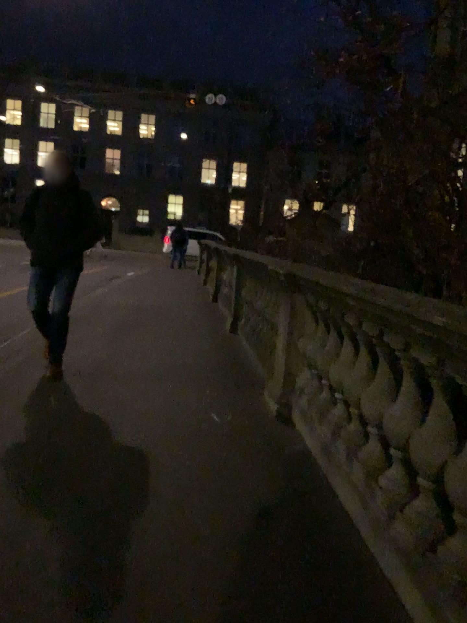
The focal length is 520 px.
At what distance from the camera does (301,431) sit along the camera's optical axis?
3.26 metres

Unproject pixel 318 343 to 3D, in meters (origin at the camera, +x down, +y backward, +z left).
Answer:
(0.25, -3.44, -0.57)

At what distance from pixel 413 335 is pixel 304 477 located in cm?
123

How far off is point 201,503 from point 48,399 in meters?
1.81

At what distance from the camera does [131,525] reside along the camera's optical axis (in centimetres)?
226

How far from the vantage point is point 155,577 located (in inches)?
76.1

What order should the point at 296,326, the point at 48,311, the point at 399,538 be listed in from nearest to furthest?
the point at 399,538 → the point at 296,326 → the point at 48,311

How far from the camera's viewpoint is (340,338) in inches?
125

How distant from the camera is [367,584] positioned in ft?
6.43

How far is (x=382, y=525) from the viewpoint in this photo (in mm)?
2145

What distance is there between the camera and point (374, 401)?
248 cm

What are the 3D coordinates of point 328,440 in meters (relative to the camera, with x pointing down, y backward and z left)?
(0.77, -2.97, -0.55)

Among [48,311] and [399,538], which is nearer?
[399,538]

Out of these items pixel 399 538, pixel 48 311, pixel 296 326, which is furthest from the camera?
pixel 48 311

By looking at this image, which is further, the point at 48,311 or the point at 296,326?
the point at 48,311

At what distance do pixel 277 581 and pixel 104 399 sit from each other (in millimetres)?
2271

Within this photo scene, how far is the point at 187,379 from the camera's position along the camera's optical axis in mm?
4520

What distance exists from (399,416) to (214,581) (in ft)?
3.20

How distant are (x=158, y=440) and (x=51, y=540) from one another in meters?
1.10

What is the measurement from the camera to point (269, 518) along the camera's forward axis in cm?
237

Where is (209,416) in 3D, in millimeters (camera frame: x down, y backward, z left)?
(780, -3652, 164)

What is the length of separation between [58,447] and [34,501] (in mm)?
600
